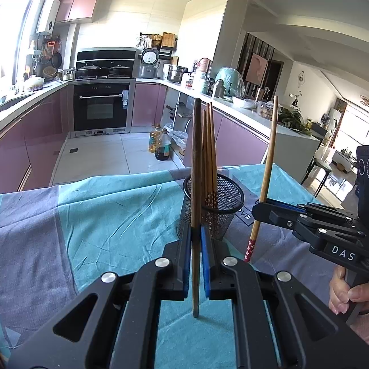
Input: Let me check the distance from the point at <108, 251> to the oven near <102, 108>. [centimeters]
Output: 236.9 cm
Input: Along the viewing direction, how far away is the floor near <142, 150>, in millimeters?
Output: 2092 mm
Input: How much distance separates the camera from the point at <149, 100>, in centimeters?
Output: 224.9 cm
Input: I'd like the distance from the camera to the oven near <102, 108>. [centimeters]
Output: 204.3 cm
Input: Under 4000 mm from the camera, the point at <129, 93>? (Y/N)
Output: Y
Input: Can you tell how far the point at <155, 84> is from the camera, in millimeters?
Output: 2132 mm
